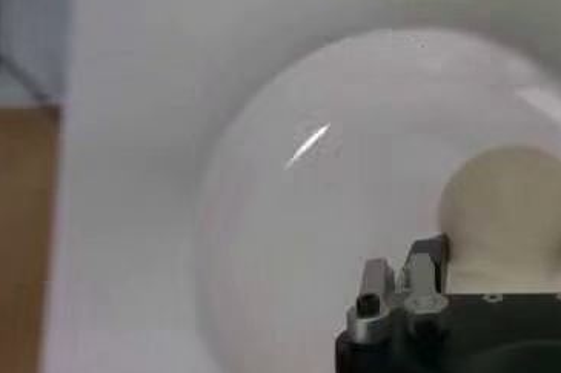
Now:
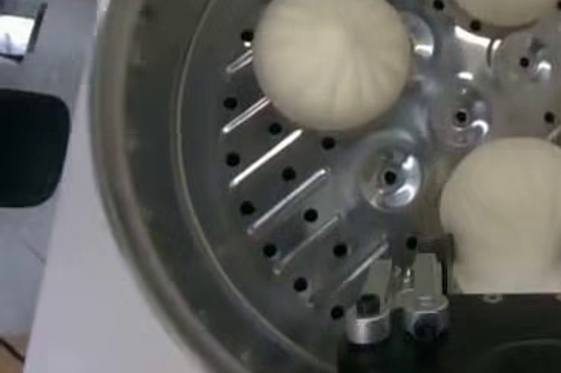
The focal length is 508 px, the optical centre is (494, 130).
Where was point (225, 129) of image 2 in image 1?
out of view
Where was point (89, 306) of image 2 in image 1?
out of view
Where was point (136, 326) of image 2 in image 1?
out of view
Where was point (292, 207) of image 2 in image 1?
out of view
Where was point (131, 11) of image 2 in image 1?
out of view
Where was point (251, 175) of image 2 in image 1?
out of view
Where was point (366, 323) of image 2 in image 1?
on the gripper
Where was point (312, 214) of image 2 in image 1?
out of view
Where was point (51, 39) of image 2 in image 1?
out of view
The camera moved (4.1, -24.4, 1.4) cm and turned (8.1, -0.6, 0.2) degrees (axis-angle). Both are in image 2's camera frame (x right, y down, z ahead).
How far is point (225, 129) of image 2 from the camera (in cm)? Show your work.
In image 1: out of view, so can't triangulate
Depth by eye ≈ 25.3 cm
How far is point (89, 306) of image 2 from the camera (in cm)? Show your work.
In image 1: out of view, so can't triangulate
Depth by eye ≈ 34.9 cm
